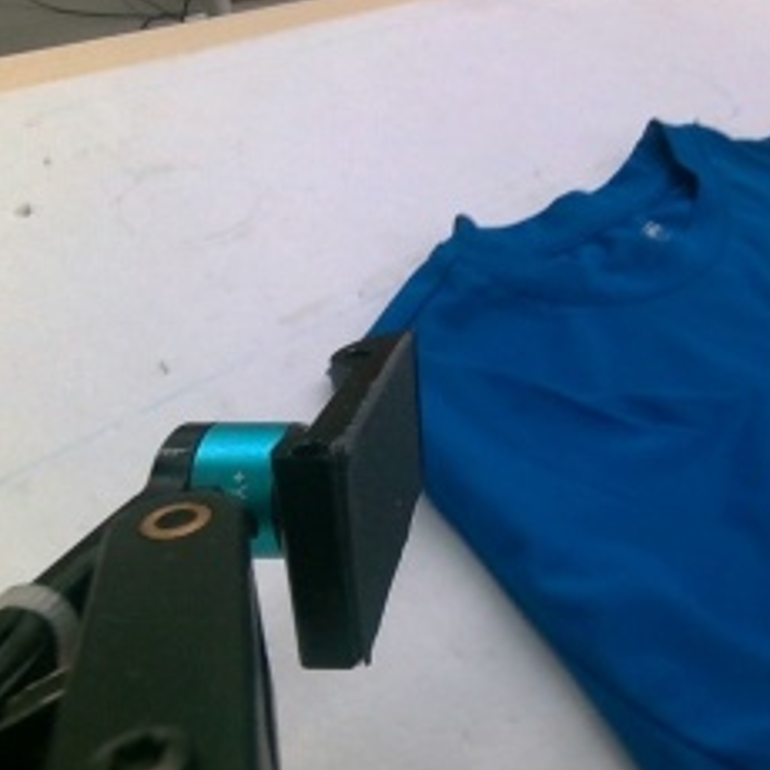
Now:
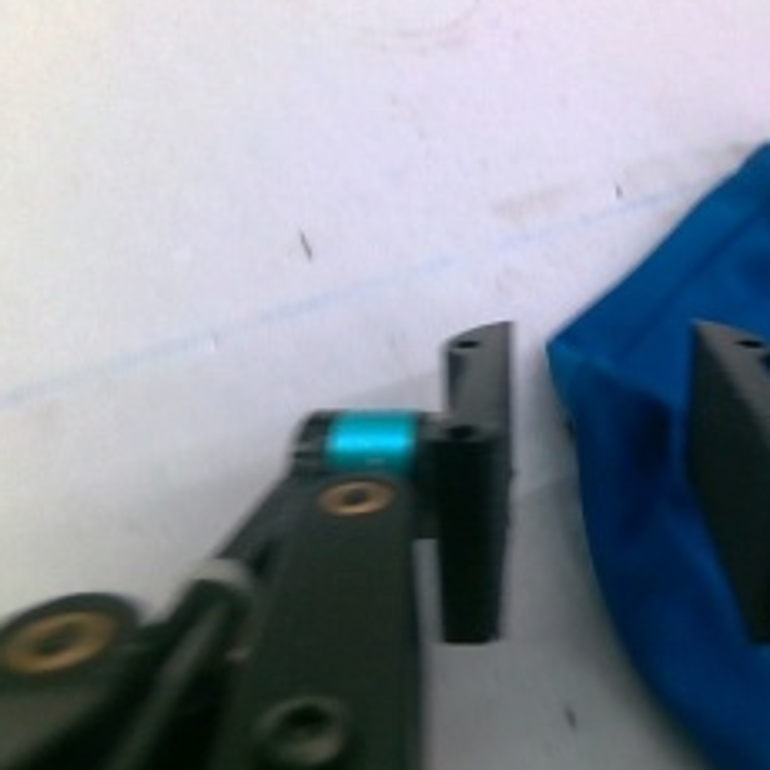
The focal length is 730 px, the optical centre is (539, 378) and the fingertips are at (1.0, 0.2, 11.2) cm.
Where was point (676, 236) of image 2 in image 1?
[390, 309]
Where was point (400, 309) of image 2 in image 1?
[227, 388]
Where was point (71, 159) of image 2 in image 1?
[9, 354]
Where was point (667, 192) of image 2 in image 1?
[392, 286]
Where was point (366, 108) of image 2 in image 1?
[191, 284]
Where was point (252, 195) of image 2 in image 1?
[126, 348]
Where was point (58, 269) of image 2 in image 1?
[13, 412]
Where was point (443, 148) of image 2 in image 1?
[243, 296]
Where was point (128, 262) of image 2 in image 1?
[55, 400]
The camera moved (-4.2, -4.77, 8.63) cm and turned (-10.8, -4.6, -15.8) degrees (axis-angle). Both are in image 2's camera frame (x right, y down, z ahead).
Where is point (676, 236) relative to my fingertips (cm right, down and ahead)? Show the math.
Match in image 1: (390, 309)
Lens distortion: small
With the camera's turn undone = (390, 309) rotated by (10.8, 4.6, 15.8) degrees = (489, 138)
Parallax in x = 489 − 676 = -187 px
Pixels from centre = 489 − 539 = -50 px
Depth = (focal length × move right − pixels from centre × move ahead) ÷ parallax = (730 × (-4.2) − (-50) × 8.63) ÷ (-187) = (-3066 − (-431.5)) ÷ (-187) = -2634.5 ÷ (-187) = 14.1 cm
Right of the camera = (x − centre x) × depth ÷ focal length = (676 − 539) × 14.1 ÷ 730 = 2.6 cm
Down from the camera = (y − centre y) × depth ÷ focal length = (236 − 378) × 14.1 ÷ 730 = -2.7 cm
From the fingertips = (right, down, depth) − fingertips = (2.6, -2.7, 14.1) − (1.0, 0.2, 11.2) = (1.6, -2.9, 2.9) cm
Is that point where the fingertips would close? no
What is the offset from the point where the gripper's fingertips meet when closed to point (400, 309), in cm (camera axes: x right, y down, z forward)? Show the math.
Match in image 1: (227, 388)
Lens distortion: small
With the camera's turn undone = (227, 388) rotated by (10.8, 4.6, 15.8) degrees = (314, 175)
Parallax in y = 175 − 309 = -134 px
Pixels from centre = 175 − 378 = -203 px
Depth = (focal length × move down − pixels from centre × move ahead) ÷ parallax = (730 × (-4.77) − (-203) × 8.63) ÷ (-134) = (-3482.1 − (-1751.89)) ÷ (-134) = -1730.21 ÷ (-134) = 12.9 cm
Right of the camera = (x − centre x) × depth ÷ focal length = (400 − 539) × 12.9 ÷ 730 = -2.5 cm
Down from the camera = (y − centre y) × depth ÷ focal length = (309 − 378) × 12.9 ÷ 730 = -1.2 cm
From the fingertips = (right, down, depth) − fingertips = (-2.5, -1.2, 12.9) − (1.0, 0.2, 11.2) = (-3.5, -1.4, 1.7) cm
Is that point where the fingertips would close? no
